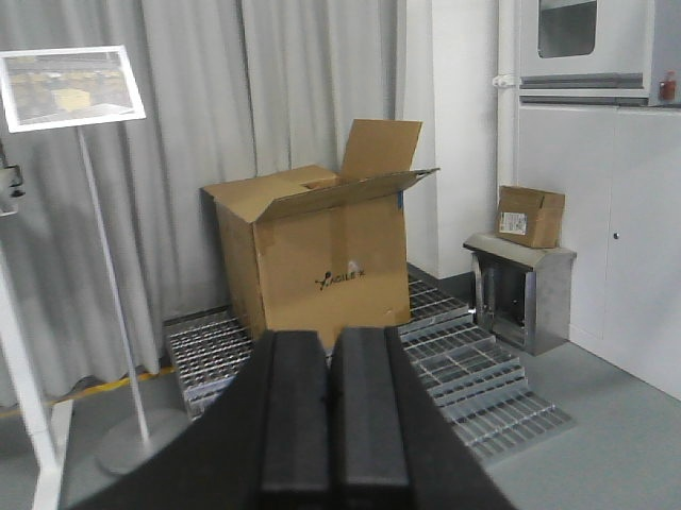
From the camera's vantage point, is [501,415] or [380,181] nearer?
[380,181]

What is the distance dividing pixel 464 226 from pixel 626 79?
2.951 feet

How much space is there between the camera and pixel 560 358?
6.102 feet

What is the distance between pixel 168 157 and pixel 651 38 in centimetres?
149.6

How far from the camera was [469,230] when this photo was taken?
229.6 centimetres

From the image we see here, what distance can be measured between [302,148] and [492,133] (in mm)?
803

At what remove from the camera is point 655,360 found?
1.640 metres

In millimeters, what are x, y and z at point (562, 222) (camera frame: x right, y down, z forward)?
(832, -32, 1882)

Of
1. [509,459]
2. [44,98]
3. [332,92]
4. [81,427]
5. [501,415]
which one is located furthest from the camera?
[332,92]

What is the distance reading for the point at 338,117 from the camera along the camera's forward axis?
2.023 metres

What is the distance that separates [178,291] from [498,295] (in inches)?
48.71

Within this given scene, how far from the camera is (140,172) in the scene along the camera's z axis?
1839 millimetres

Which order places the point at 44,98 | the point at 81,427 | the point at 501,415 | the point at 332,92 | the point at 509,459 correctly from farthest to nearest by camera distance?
the point at 332,92, the point at 81,427, the point at 501,415, the point at 509,459, the point at 44,98

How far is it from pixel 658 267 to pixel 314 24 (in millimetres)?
1418

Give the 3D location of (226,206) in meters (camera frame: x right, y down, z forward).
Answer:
(-0.329, -0.079, 1.666)

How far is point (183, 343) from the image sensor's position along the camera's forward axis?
1.779 metres

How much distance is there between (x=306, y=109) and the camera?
2069mm

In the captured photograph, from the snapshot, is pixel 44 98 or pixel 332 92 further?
pixel 332 92

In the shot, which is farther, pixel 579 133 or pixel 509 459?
pixel 579 133

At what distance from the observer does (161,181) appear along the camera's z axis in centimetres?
192.0

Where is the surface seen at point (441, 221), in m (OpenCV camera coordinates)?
(0.479, -0.042, 2.247)

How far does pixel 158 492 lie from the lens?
65 millimetres

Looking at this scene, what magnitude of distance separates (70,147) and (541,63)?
160.4 centimetres
